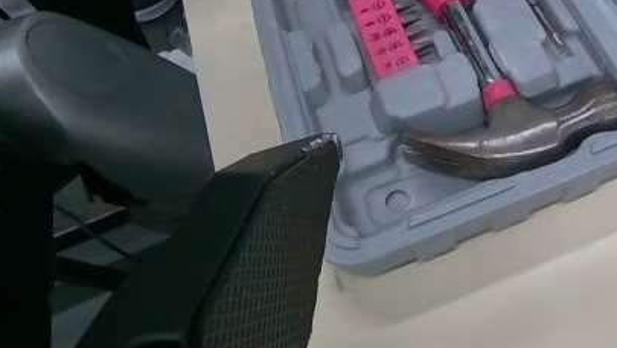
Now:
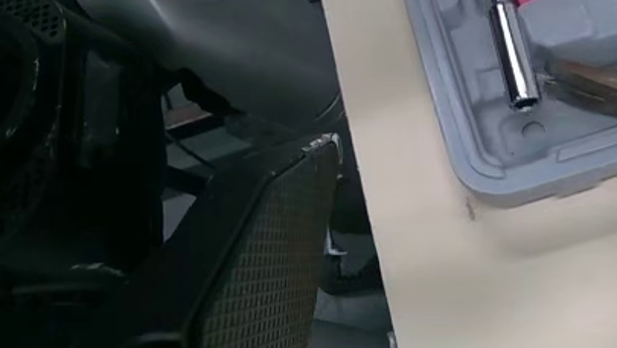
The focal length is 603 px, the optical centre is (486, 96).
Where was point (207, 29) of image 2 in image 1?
[102, 121]
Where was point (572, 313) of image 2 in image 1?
out of view
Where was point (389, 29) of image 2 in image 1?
[261, 112]
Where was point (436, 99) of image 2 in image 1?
hidden
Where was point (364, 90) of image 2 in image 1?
hidden
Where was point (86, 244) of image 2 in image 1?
out of view
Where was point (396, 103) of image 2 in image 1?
hidden
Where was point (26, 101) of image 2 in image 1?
out of view
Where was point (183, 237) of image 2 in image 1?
on the gripper
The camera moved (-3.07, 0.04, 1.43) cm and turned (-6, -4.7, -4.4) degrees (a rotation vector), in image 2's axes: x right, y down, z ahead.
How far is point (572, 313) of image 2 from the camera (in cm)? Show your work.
Match in image 1: out of view, so can't triangulate
Estimated depth ≈ 16.5 cm
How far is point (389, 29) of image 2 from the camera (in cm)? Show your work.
Match in image 1: (261, 112)
Lens distortion: small
Without the rotation = (261, 112) rotated by (6, 4.7, 4.4) degrees = (317, 34)
Parallax in x = 317 - 389 = -72 px
Pixels from centre = 317 - 486 = -169 px
Depth = (focal length * move right - pixels from centre * move ahead) / parallax = (603 * (-3.07) - (-169) * 1.43) / (-72) = (-1851.21 - (-241.67)) / (-72) = -1609.54 / (-72) = 22.4 cm
